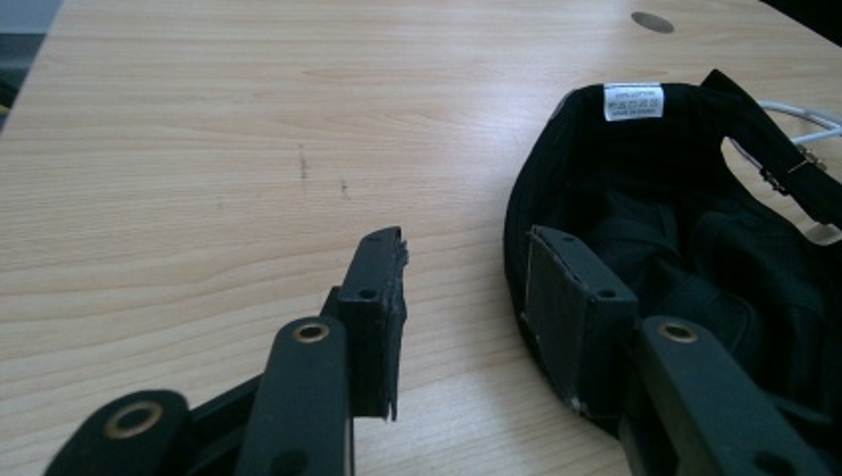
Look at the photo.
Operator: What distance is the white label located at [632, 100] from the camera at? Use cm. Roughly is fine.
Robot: Around 22 cm
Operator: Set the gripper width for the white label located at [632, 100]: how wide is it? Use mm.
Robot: Around 18 mm
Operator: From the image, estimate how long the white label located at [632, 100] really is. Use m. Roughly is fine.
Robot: Around 0.03 m
